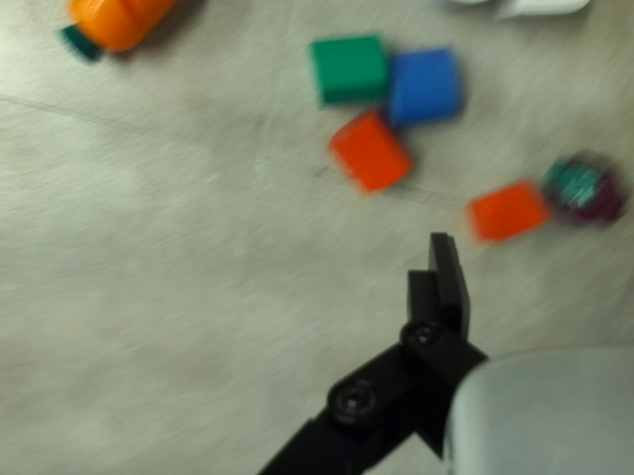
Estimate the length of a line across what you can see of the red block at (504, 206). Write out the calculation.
True size ≈ 3.2 cm
Opposite edges: (498, 189), (516, 234)
Apparent size = √((516 - 498)² + (234 - 189)²) = 48 px
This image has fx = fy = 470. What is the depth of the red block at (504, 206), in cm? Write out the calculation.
Distance from the camera = focal length × true size / apparent size = 470 × 3.2 / 48 = 31.3 cm
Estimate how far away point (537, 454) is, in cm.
6.6
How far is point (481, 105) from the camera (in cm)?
32.0
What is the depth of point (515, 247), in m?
0.360
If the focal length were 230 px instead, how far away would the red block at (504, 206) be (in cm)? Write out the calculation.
Distance from the camera = focal length × true size / apparent size = 230 × 3.2 / 48 = 15.3 cm
